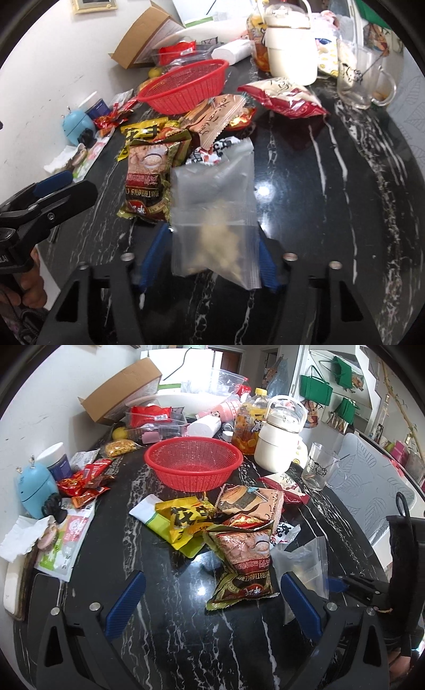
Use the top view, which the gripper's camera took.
### Which sits closer to the camera, the empty red basket at (186, 90) or the red-and-white packet at (287, 98), in this frame?
A) the red-and-white packet B) the empty red basket
A

### What's the depth of the point at (178, 210) in this frame?
A) 19.1cm B) 11.1cm C) 55.7cm D) 32.6cm
B

### How far does the point at (163, 75) lie from the point of view of this shot?
A) 30.3cm B) 45.3cm
A

### What is the distance between the empty red basket at (186, 90) and the brown cereal packet at (148, 172), measured point to point?
A) 13.9cm B) 6.9cm C) 3.4cm
A

### distance camera the brown cereal packet at (148, 172)
A) 13.5cm B) 22.0cm
A

### What's the camera's distance to the point at (277, 276)?
A) 1.4cm B) 2.9cm C) 6.1cm D) 0.7cm
C

### Which is the more distant of the point at (135, 207) and the point at (88, 203)?
A) the point at (88, 203) B) the point at (135, 207)
B

